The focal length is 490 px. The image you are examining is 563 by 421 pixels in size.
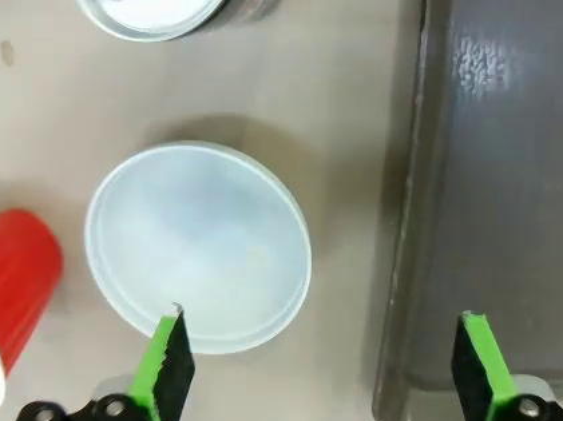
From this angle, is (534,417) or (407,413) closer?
(534,417)

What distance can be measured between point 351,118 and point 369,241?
7.1cm

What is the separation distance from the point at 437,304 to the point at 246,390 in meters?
0.147

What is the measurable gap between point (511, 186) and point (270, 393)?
211 mm

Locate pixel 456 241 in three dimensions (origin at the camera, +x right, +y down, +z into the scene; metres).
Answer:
(0.098, 0.018, 0.260)

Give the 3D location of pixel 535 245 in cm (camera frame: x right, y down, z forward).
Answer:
(14.7, 2.1, 25.6)

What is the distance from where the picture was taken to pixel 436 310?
27.9 centimetres

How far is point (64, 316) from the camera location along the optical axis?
1.054 feet

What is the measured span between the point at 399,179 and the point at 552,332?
0.153 meters

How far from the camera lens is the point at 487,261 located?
0.263 metres

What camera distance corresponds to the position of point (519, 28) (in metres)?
0.211

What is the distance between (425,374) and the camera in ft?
0.988

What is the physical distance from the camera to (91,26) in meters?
0.240

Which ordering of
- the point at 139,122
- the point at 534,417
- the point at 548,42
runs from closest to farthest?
the point at 534,417, the point at 548,42, the point at 139,122

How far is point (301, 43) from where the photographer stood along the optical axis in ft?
0.762

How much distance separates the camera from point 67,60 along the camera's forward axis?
0.249 metres
